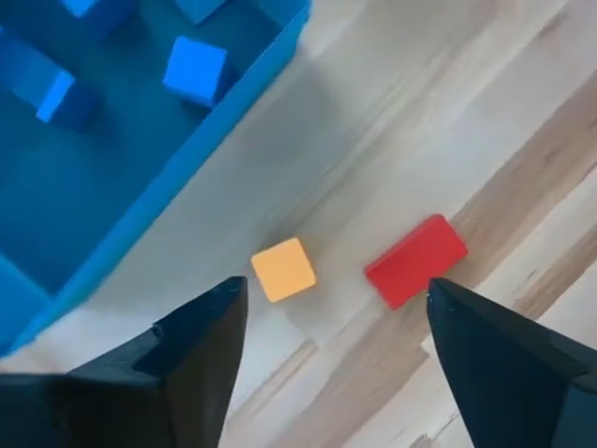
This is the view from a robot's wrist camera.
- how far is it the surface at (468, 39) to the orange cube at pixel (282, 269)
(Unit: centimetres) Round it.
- I'd say 19 centimeters.
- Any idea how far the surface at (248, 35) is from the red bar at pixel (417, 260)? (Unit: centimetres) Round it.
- Best guess: 18 centimeters.
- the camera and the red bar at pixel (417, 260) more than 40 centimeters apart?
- no
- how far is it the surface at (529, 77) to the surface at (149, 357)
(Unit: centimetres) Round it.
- About 28 centimeters apart.
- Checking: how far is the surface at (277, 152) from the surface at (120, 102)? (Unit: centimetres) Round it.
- 11 centimeters or so.
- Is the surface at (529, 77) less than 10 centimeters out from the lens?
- no
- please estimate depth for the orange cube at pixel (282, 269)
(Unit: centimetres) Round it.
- About 23 centimeters from the camera.
